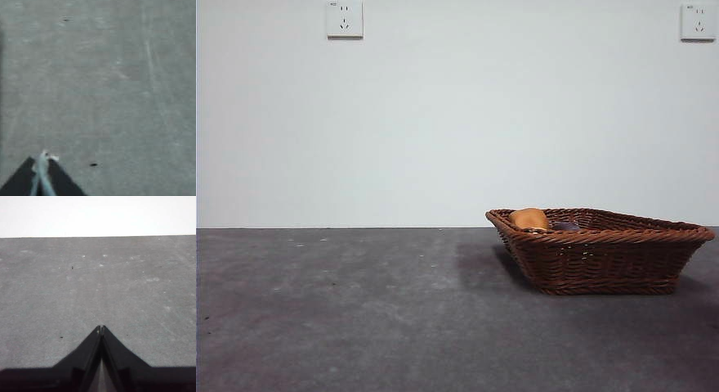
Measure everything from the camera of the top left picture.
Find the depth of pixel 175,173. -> 29.4 centimeters
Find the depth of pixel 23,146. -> 30.6 centimeters
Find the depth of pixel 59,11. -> 49.9 centimeters
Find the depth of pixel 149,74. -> 39.3 centimeters
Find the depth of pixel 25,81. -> 37.5 centimeters
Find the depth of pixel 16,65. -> 39.4 centimeters
